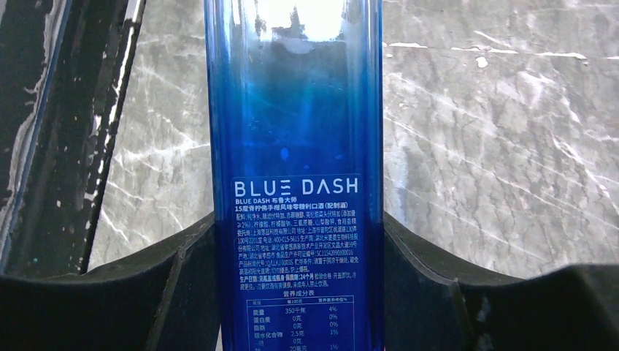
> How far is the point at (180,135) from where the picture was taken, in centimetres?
22.9 centimetres
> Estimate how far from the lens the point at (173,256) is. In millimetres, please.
86 millimetres
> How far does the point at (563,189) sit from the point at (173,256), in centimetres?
21.9 centimetres
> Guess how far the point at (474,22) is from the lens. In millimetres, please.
214 millimetres
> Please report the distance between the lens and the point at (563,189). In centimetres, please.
19.3 centimetres
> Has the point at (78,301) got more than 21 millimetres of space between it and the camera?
Yes
